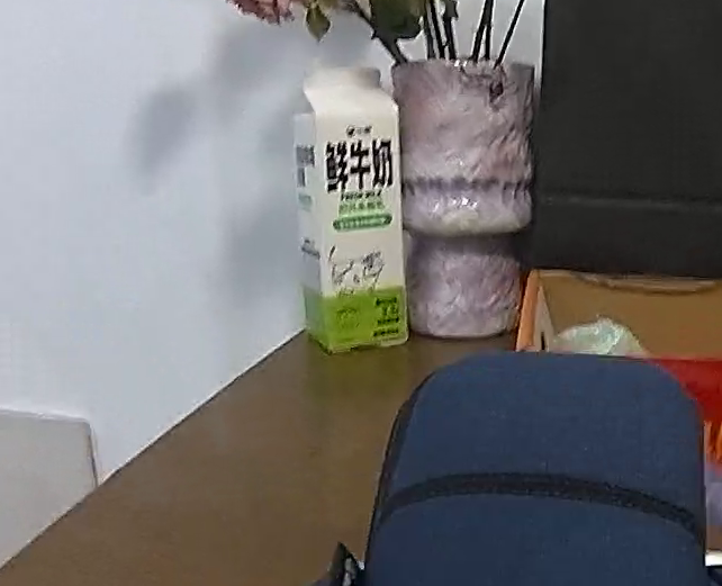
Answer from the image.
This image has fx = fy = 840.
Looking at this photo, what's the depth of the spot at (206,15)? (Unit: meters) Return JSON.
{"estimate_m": 0.871}
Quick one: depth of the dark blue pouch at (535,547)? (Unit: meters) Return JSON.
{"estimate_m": 0.124}
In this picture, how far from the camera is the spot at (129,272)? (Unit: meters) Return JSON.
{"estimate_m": 0.963}
